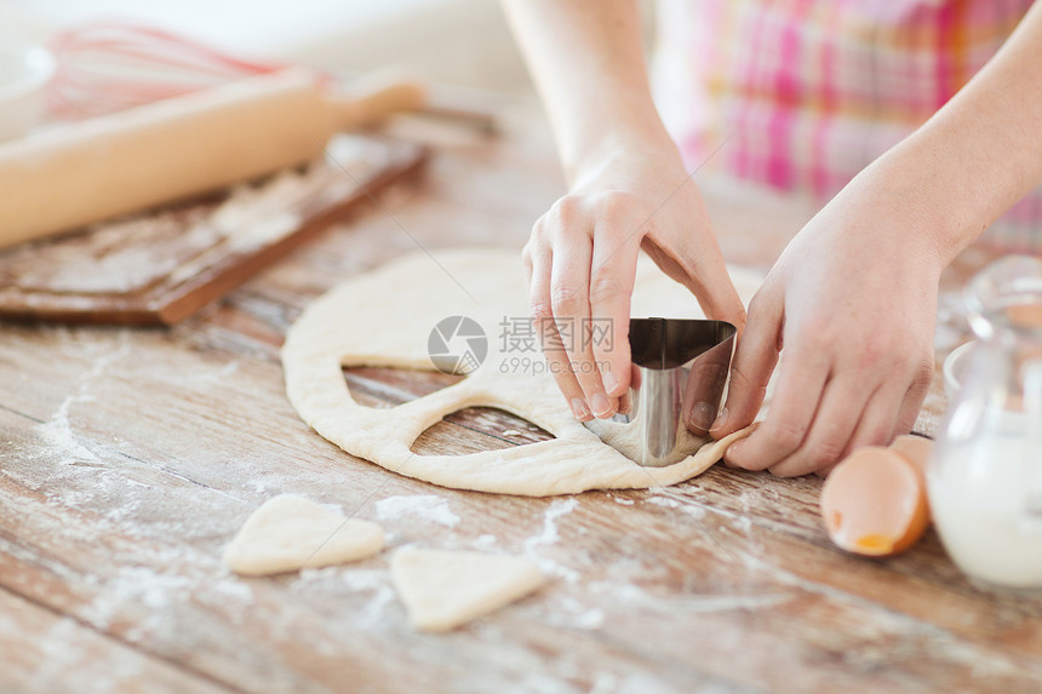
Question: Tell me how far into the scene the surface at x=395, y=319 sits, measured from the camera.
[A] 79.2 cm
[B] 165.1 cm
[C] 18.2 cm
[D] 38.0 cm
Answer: [A] 79.2 cm

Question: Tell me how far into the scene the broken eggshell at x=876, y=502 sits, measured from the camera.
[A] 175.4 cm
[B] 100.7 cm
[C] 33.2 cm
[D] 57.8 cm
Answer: [D] 57.8 cm

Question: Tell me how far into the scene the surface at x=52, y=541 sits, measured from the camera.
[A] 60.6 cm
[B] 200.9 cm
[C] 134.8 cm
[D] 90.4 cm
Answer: [A] 60.6 cm

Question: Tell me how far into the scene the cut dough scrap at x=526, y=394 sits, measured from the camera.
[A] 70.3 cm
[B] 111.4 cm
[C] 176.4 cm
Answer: [A] 70.3 cm

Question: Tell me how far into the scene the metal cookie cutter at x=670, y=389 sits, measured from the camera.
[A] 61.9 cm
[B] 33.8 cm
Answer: [A] 61.9 cm

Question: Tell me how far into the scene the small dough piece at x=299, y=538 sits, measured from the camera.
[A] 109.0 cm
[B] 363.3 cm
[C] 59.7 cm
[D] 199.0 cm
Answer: [C] 59.7 cm

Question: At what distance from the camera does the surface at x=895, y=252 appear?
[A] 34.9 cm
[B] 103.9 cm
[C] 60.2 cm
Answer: [C] 60.2 cm

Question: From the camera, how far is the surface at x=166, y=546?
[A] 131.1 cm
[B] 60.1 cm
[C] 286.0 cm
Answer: [B] 60.1 cm

